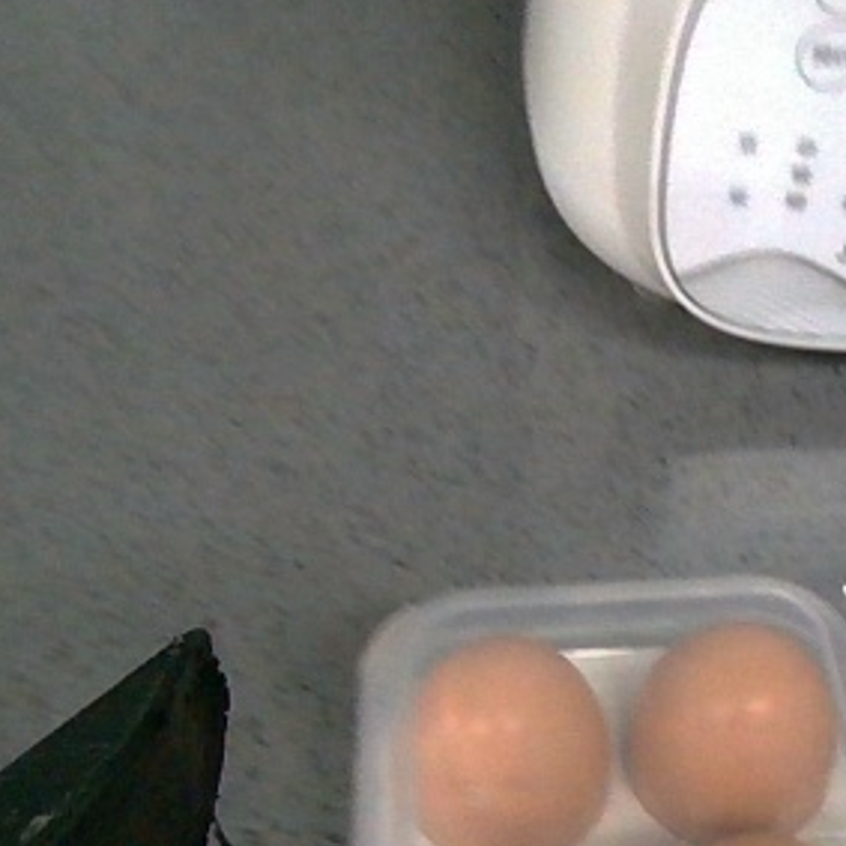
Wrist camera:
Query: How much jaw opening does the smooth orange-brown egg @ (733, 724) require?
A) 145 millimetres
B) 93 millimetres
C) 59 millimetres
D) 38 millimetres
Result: D
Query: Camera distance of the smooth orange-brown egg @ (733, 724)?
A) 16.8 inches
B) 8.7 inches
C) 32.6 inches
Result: B
